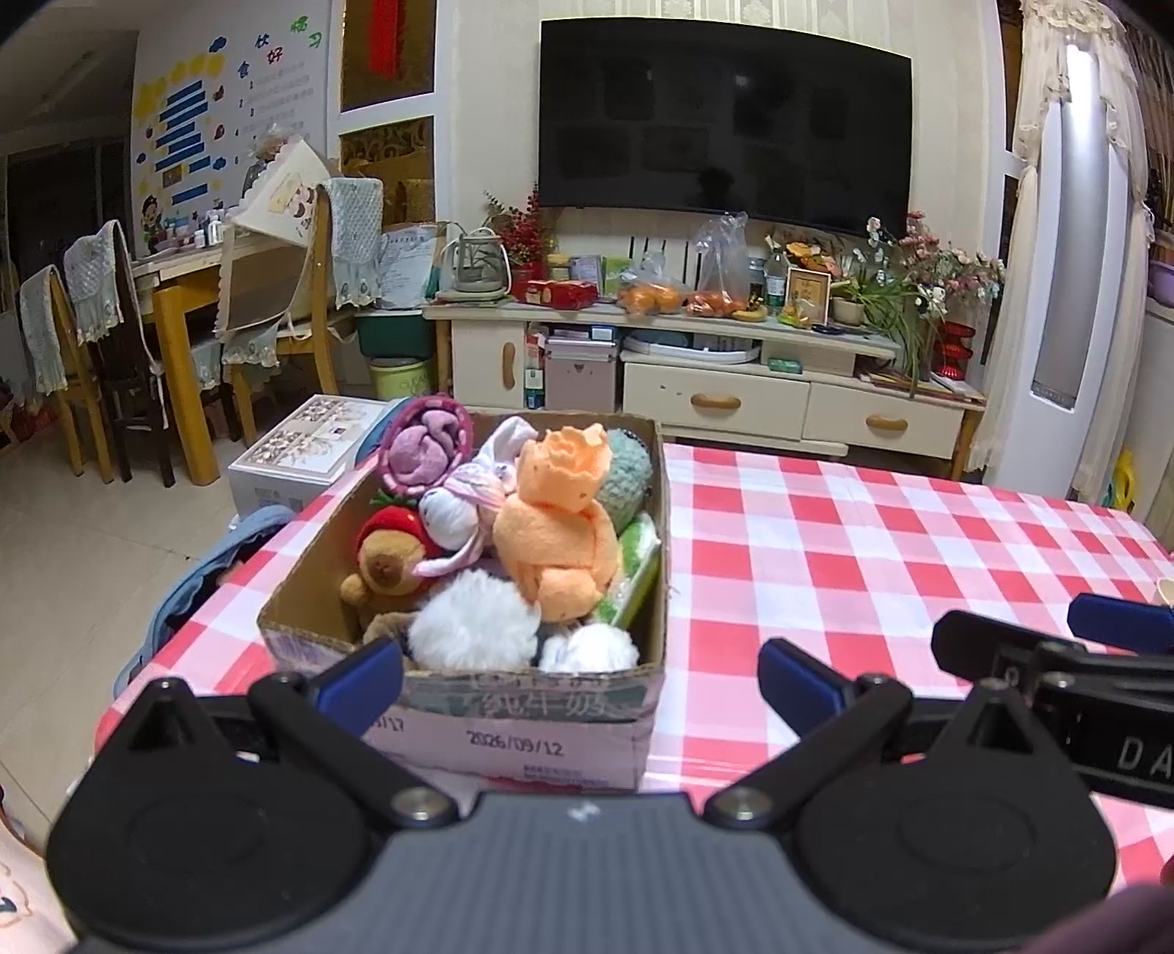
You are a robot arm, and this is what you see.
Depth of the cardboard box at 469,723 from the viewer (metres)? 0.242 m.
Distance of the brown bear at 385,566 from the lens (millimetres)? 313 mm.
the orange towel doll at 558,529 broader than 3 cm Yes.
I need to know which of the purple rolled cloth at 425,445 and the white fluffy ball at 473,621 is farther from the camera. The purple rolled cloth.
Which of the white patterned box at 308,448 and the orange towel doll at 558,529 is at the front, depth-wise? The orange towel doll.
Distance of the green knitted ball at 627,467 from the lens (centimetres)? 35.2 cm.
